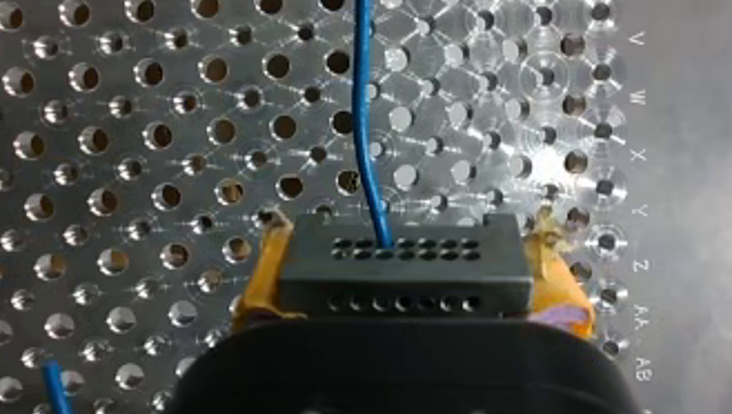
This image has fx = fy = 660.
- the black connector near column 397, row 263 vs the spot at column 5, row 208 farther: The spot at column 5, row 208.
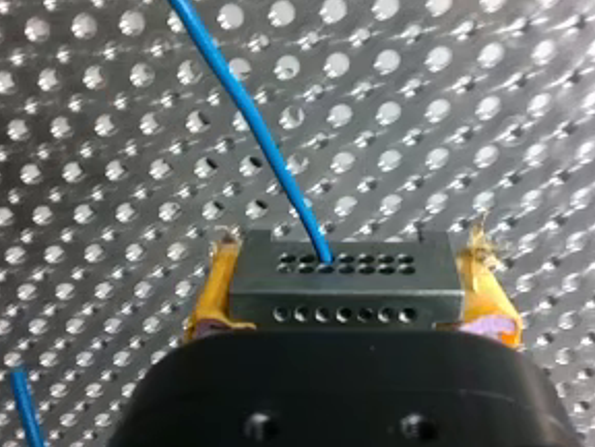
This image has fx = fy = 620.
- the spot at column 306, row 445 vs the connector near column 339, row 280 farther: The connector near column 339, row 280.
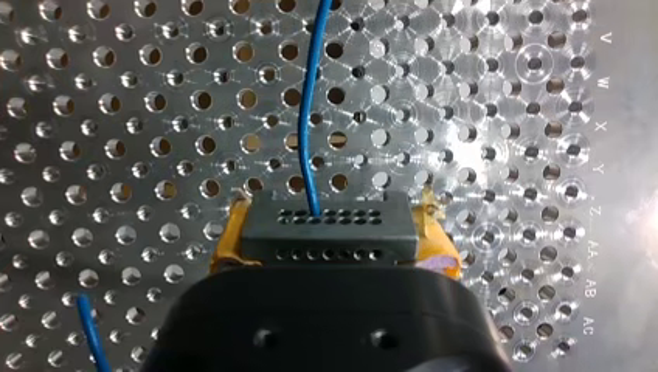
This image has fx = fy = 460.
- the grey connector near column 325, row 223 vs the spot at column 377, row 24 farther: The spot at column 377, row 24.
